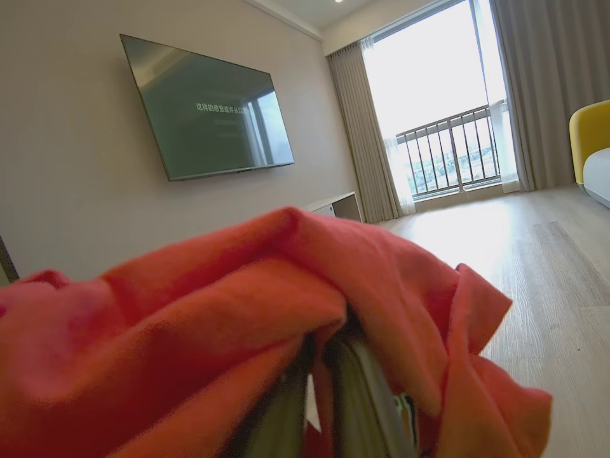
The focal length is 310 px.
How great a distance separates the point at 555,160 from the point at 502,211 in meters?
0.831

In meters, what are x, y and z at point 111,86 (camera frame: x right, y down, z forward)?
(-0.920, -0.677, 1.514)

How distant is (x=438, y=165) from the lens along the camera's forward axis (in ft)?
10.841

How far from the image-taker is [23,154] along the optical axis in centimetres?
120.7

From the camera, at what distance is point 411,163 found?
3434 mm

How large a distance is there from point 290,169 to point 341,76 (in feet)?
4.930

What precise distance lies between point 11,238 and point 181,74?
3.673 ft

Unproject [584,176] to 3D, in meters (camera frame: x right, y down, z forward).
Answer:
(1.900, -0.356, 2.019)

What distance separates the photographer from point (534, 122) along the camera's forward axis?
8.829 ft

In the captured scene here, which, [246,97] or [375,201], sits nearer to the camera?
[246,97]

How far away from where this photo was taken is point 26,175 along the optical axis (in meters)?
1.203

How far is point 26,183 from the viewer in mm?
1200

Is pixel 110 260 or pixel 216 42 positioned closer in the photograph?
pixel 110 260

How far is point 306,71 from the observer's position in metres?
3.008

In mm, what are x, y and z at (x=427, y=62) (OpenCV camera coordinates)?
(1238, -1678, 3093)

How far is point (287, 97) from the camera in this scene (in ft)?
8.766

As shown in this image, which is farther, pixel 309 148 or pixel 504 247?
pixel 309 148

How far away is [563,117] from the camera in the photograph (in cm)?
258.0

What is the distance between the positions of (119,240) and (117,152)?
411mm

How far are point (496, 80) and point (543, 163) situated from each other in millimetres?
879

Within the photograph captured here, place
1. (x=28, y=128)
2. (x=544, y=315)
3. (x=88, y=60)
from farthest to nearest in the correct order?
(x=88, y=60), (x=28, y=128), (x=544, y=315)

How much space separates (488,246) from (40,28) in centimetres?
243.6

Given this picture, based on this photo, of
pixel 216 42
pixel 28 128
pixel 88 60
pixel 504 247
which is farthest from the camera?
pixel 216 42
